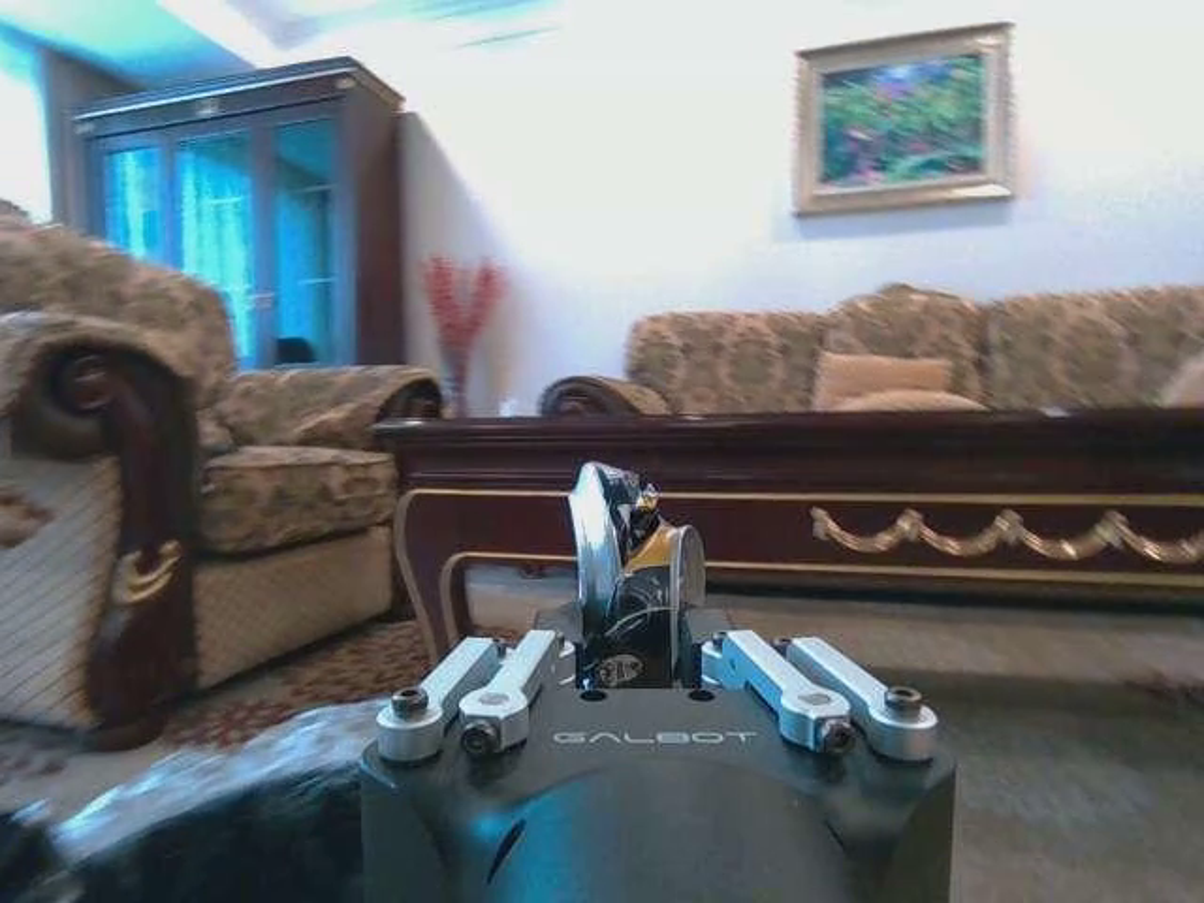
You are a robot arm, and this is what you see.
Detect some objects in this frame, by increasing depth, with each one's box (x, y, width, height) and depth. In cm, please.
dark wooden coffee table: [376, 410, 828, 243], 85.1 cm
floral sofa: [0, 211, 440, 534], 120.9 cm
beige cushion: [199, 446, 198, 107], 133.1 cm
brown patterned rug: [0, 621, 429, 184], 159.9 cm
beige cushion: [1159, 352, 45, 54], 209.7 cm
floral sofa: [540, 284, 664, 132], 237.2 cm
beige cushion: [986, 286, 218, 124], 237.3 cm
beige cushion: [813, 352, 139, 58], 258.6 cm
beige cushion: [625, 310, 199, 104], 278.5 cm
framed painting: [794, 23, 218, 191], 282.5 cm
dark wooden cabinet: [73, 58, 331, 309], 326.3 cm
vase with red branches: [423, 256, 81, 160], 330.4 cm

